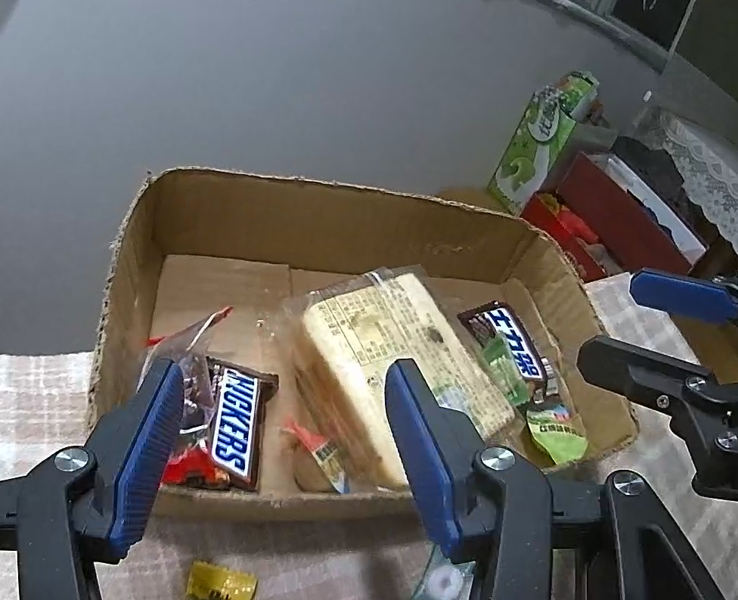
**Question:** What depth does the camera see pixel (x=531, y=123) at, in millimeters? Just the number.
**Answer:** 831

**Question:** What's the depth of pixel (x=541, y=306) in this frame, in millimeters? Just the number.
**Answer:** 306

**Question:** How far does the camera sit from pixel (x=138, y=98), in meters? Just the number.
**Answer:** 0.477

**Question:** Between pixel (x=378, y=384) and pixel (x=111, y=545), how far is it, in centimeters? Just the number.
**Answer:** 16.0

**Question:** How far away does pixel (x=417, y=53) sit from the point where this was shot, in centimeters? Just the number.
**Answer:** 61.7

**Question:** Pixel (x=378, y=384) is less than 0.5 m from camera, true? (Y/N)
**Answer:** Y

